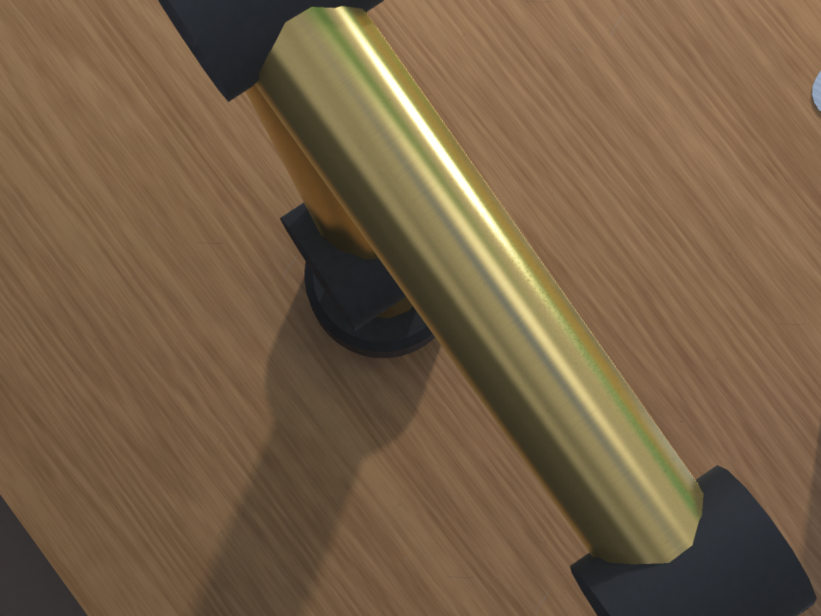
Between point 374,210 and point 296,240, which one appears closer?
point 374,210

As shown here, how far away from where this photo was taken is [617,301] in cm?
87.9

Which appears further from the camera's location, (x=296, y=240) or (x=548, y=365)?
(x=296, y=240)

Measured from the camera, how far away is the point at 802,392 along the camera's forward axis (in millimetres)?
874

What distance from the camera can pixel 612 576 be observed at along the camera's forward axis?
58.6cm

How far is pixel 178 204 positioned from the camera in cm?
88.5

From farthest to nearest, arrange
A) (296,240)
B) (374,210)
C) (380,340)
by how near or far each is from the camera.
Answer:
1. (380,340)
2. (296,240)
3. (374,210)

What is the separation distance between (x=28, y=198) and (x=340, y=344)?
0.164m

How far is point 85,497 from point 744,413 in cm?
30.8

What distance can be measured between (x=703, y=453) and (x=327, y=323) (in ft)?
0.607

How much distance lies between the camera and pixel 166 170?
887mm

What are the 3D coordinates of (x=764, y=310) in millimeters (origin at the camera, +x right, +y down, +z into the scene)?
(166, 1, 879)

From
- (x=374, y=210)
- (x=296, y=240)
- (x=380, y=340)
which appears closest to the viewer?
(x=374, y=210)

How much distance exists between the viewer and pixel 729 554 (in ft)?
1.906

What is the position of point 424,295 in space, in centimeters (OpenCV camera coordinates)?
(0.4, -0.4, 57.9)

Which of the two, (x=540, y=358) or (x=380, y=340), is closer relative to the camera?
(x=540, y=358)

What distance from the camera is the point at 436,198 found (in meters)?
0.569

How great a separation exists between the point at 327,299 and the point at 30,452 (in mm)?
158

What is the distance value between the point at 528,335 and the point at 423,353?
0.995 feet

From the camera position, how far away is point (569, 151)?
888 millimetres

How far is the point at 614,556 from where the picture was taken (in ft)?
1.933

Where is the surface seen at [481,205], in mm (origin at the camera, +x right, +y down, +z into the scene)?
(22, -31, 575)

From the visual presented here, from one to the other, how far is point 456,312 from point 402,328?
26.8 centimetres
